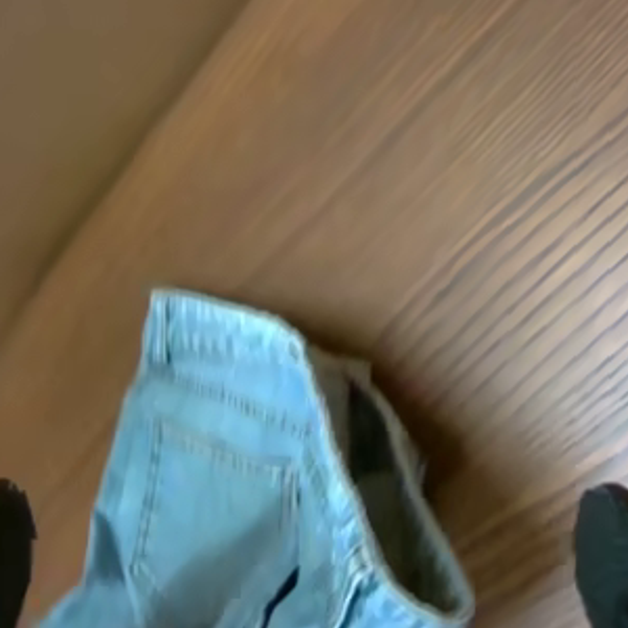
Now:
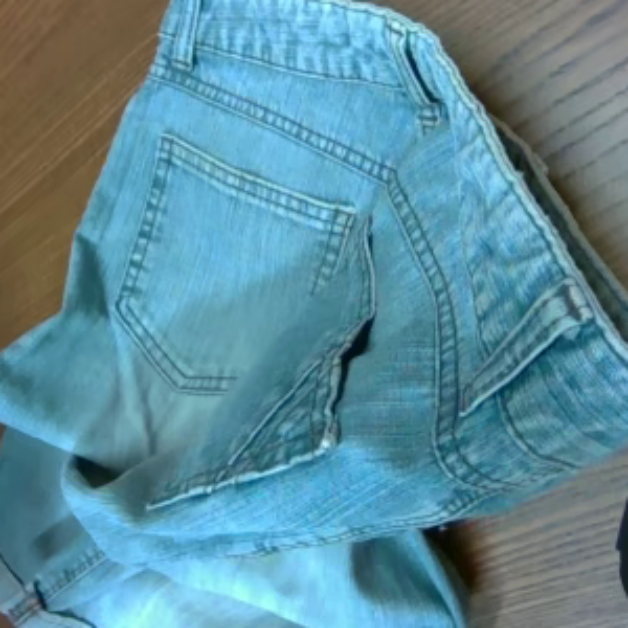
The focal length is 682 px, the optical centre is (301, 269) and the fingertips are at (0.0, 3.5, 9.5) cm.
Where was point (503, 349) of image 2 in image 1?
[341, 594]
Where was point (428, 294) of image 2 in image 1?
[324, 545]
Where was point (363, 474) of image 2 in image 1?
out of view
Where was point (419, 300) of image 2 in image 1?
[321, 550]
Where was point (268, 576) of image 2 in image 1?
out of view
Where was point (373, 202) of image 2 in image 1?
[301, 463]
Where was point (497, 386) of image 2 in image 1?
out of view
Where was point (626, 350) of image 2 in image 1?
[402, 593]
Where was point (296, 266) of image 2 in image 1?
[260, 518]
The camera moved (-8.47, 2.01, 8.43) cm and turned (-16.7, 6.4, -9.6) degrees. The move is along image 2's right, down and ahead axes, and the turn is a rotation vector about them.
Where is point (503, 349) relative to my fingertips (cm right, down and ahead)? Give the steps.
Match in image 1: (341, 594)
Lens distortion: small
Without the rotation = (341, 594) rotated by (16.7, -6.4, 9.6) degrees = (230, 371)
Disparity in x = 230 - 503 = -273 px
Pixels from centre = 230 - 301 = -71 px
Depth = (focal length * move right - pixels from centre * move ahead) / disparity = (682 * (-8.47) - (-71) * 8.43) / (-273) = (-5776.54 - (-598.53)) / (-273) = -5178.01 / (-273) = 19.0 cm
Right of the camera = (x - centre x) * depth / focal length = (503 - 301) * 19.0 / 682 = 5.6 cm
Down from the camera = (y - centre y) * depth / focal length = (349 - 269) * 19.0 / 682 = 2.2 cm
From the fingertips = (right, down, depth) - fingertips = (5.6, 2.2, 19.0) - (0.0, 3.5, 9.5) = (5.6, -1.3, 9.5) cm
Would the fingertips close on that exact spot? no
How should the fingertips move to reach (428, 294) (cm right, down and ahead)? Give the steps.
Match in image 1: (324, 545)
Lens distortion: small
Without the rotation = (324, 545) rotated by (16.7, -6.4, 9.6) degrees = (221, 328)
Disparity in x = 221 - 428 = -207 px
Pixels from centre = 221 - 301 = -80 px
Depth = (focal length * move right - pixels from centre * move ahead) / disparity = (682 * (-8.47) - (-80) * 8.43) / (-207) = (-5776.54 - (-674.4)) / (-207) = -5102.14 / (-207) = 24.6 cm
Right of the camera = (x - centre x) * depth / focal length = (428 - 301) * 24.6 / 682 = 4.6 cm
Down from the camera = (y - centre y) * depth / focal length = (294 - 269) * 24.6 / 682 = 0.9 cm
From the fingertips = (right, down, depth) - fingertips = (4.6, 0.9, 24.6) - (0.0, 3.5, 9.5) = (4.6, -2.6, 15.1) cm
Would the fingertips close on that exact spot? no
